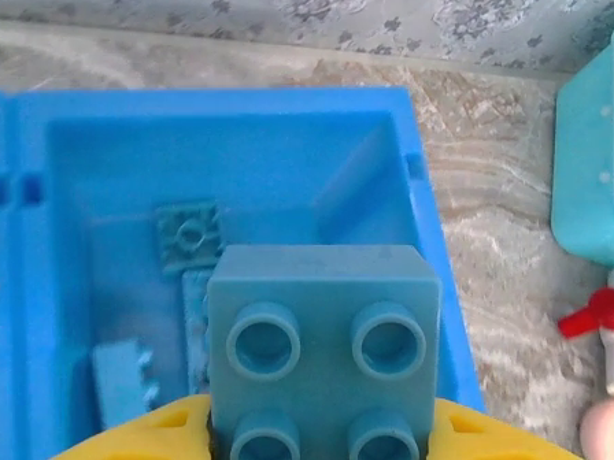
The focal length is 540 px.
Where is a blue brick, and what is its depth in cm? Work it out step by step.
Position in the image: (322, 331)
Edge pixels: (213, 401), (433, 401)
Apparent size = 433 - 213 = 220 px
Real size ≈ 3.2 cm
Depth = focal length · real size / apparent size = 540 · 3.2 / 220 = 7.9 cm
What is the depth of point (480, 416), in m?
0.081
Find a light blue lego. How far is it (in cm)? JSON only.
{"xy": [128, 393], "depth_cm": 23.5}
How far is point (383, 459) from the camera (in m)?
0.078
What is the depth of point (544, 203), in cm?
37.5
